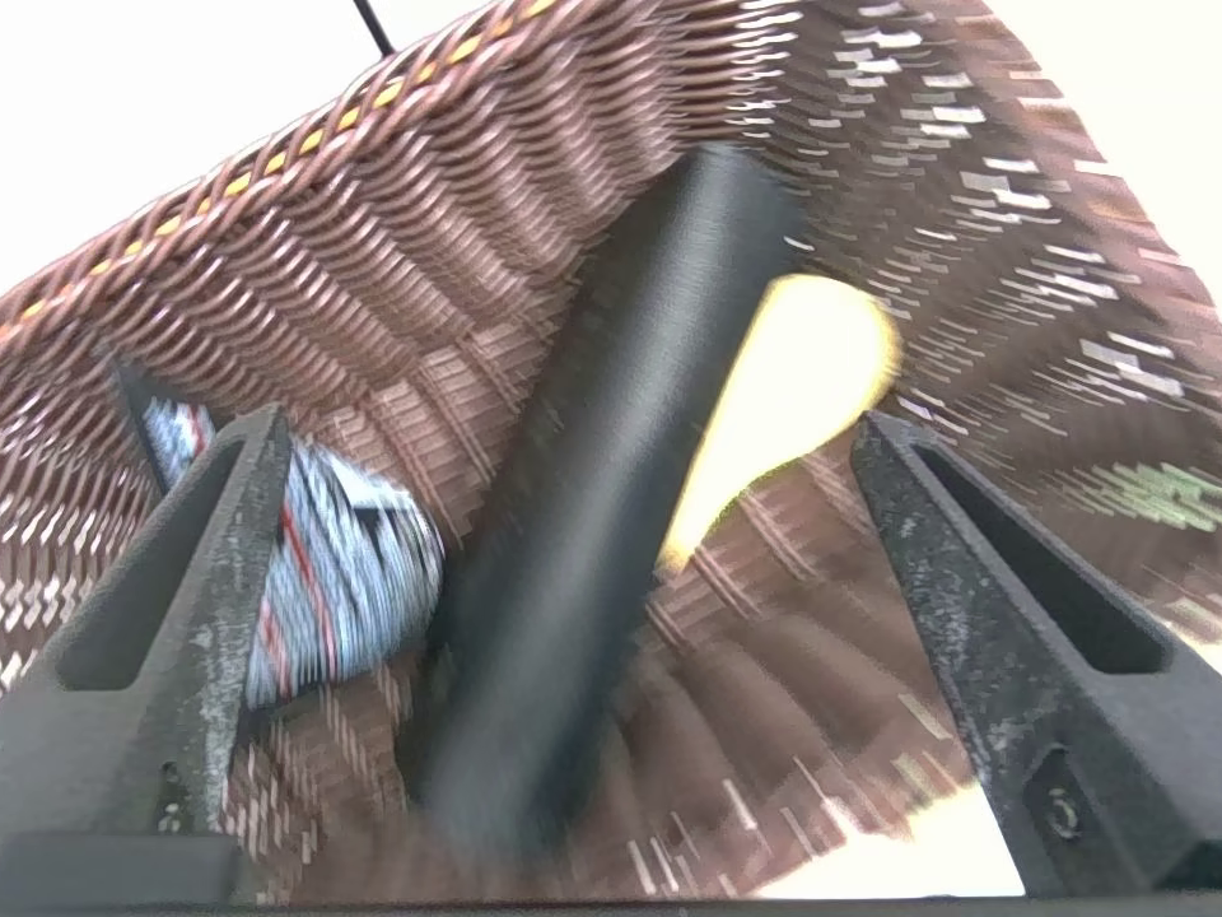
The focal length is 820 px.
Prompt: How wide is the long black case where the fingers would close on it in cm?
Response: 4.8 centimetres.

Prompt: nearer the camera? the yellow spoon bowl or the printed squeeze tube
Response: The printed squeeze tube.

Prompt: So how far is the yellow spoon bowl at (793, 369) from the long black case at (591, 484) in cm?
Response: 7.3 centimetres.

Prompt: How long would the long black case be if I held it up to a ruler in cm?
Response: 18.3 centimetres.

